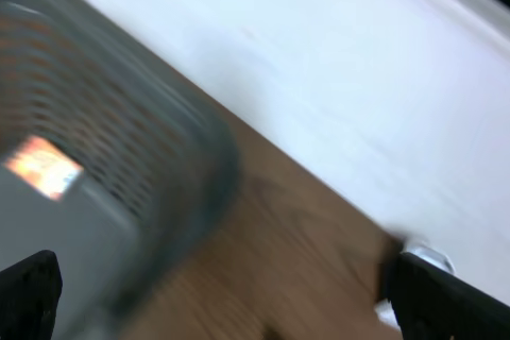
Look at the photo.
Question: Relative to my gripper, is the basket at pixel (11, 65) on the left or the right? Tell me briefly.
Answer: It's left for the basket.

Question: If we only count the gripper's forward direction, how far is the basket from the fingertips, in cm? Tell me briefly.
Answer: That'd be 29.2 cm.

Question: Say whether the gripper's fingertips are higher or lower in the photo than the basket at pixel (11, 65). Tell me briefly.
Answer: The gripper's fingertips are lower in the photo.

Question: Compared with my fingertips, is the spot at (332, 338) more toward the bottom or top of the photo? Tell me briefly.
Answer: The spot at (332, 338) is nearer the bottom of the photo than the fingertips.

